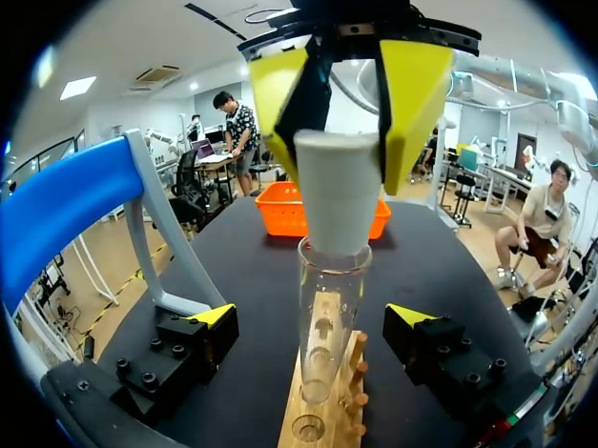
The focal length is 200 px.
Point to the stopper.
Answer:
(337, 199)

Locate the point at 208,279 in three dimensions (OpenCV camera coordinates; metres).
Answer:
(-0.113, 0.068, 0.227)

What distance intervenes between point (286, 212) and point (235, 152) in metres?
1.969

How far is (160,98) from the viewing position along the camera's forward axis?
3.558 meters

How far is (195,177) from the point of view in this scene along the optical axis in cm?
160.4

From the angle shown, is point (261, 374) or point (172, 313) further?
point (172, 313)

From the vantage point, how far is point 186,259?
200mm

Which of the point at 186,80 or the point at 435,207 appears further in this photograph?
the point at 186,80

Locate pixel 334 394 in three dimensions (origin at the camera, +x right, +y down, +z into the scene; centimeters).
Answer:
(3.3, 17.0, 14.7)

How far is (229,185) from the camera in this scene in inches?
94.50

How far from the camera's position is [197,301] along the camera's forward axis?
0.290m

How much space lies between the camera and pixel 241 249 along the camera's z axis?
1.390 ft

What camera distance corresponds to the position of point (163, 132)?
156.81 inches

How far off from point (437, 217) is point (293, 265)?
48.3cm

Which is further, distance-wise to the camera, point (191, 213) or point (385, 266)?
point (191, 213)

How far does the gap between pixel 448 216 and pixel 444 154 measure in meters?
1.833

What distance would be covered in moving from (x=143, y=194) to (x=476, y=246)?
99.37 inches

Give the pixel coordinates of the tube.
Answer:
[323, 357]

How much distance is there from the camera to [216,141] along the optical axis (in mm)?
5093
